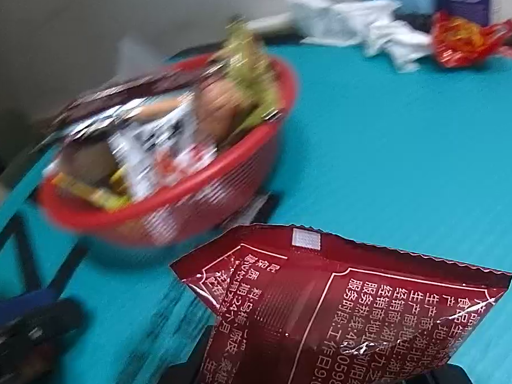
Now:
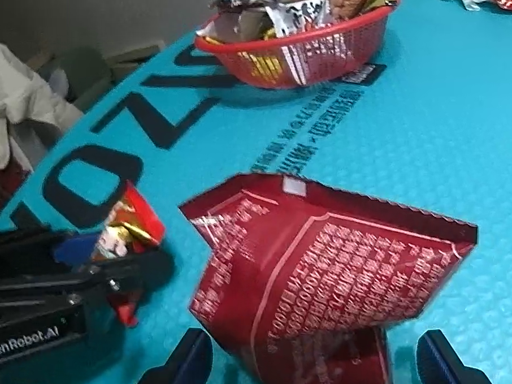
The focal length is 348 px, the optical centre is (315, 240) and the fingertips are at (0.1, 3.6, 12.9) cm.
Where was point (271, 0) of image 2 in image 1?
[115, 126]
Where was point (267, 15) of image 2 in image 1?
[110, 150]
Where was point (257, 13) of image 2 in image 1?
[99, 148]
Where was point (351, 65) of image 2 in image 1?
[234, 204]
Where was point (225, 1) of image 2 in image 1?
[59, 137]
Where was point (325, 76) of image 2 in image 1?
[200, 226]
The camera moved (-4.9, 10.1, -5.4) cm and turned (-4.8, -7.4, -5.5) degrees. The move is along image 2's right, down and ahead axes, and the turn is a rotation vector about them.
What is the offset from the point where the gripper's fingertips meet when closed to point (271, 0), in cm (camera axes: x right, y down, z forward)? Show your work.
Match in image 1: (115, 126)
Lens distortion: too large to triangulate
Depth by eye ≈ 22.6 cm
Right of the camera ≈ -3.5 cm
Down from the camera ≈ -18.9 cm
From the fingertips = (right, down, depth) - fingertips = (-3.5, -18.9, 22.6) - (0.1, 3.6, 12.9) = (-3.6, -22.5, 9.7) cm
Would closing now pinch that exact spot? no
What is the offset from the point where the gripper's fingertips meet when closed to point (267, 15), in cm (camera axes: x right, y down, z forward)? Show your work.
Match in image 1: (110, 150)
Lens distortion: too large to triangulate
Depth by eye ≈ 23.8 cm
Right of the camera ≈ -4.0 cm
Down from the camera ≈ -18.2 cm
From the fingertips = (right, down, depth) - fingertips = (-4.0, -18.2, 23.8) - (0.1, 3.6, 12.9) = (-4.1, -21.8, 10.9) cm
Would closing now pinch that exact spot? no
